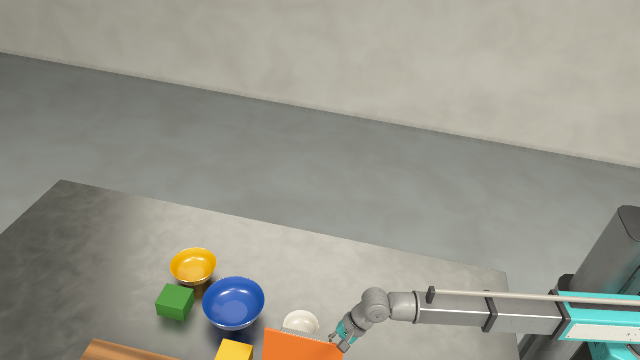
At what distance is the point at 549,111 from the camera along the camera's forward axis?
382.7 cm

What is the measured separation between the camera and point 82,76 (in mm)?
4339

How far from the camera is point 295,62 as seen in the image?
13.177ft

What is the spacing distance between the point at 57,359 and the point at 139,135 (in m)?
2.628

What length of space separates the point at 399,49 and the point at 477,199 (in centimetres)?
137.5

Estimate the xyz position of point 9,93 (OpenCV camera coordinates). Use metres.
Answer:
(-2.703, -0.753, 3.977)

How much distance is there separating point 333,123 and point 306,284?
266.8cm

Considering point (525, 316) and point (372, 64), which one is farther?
point (372, 64)

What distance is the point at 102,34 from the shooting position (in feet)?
13.877

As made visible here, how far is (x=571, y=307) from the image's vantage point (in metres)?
1.161

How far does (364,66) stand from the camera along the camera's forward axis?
3.913 metres

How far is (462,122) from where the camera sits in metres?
4.041

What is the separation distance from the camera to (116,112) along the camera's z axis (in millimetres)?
3896

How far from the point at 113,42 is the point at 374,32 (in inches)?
95.61

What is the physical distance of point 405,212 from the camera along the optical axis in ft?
10.554

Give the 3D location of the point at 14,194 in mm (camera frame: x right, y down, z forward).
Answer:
(-2003, 95, 2996)

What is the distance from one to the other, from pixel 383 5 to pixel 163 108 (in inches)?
81.15

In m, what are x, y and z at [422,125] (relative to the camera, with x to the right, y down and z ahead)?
(0.928, -0.493, 4.136)

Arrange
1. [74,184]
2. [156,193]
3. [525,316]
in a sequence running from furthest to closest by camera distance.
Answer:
[156,193] > [74,184] > [525,316]

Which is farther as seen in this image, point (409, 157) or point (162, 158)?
point (409, 157)

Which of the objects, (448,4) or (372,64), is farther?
(372,64)

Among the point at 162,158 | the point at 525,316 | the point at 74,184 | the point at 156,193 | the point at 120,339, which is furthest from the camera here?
the point at 162,158

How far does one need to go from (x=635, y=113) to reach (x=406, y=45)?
6.330ft
